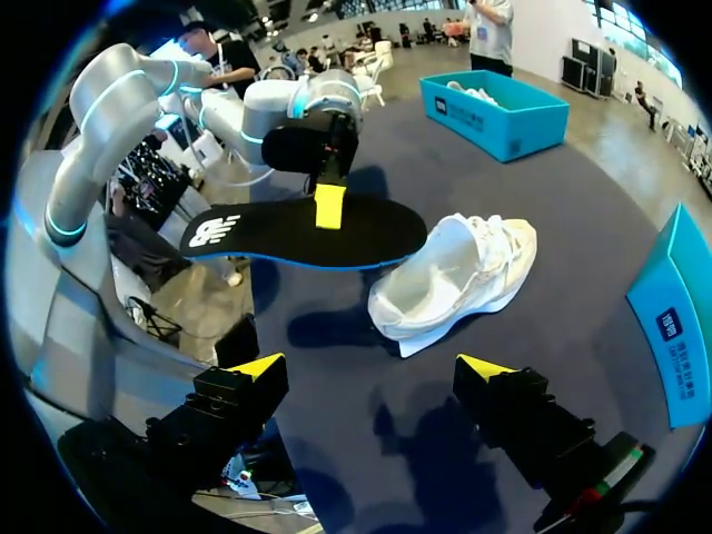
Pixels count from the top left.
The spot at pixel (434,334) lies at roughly 11.7 inches from the camera.
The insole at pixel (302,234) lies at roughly 7.6 inches from the camera.
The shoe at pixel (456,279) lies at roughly 12.3 inches from the camera.
